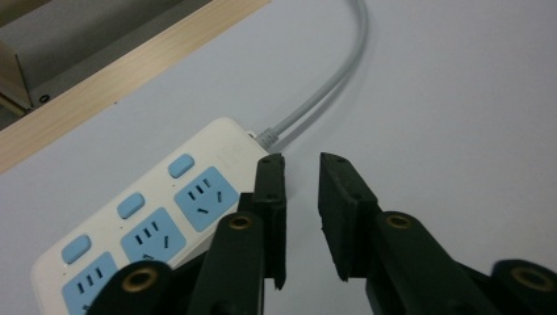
Of the surface at 121,177 and the surface at 174,257, the camera is closer to the surface at 174,257.
Of the pair the surface at 484,184 and the surface at 527,71, the one farther out is the surface at 527,71.
The depth of the surface at 245,236 is 67 millimeters.
The surface at 0,126 is at a depth of 1409 millimeters.
The camera's distance to the surface at 196,95 comes out to 276 millimeters.
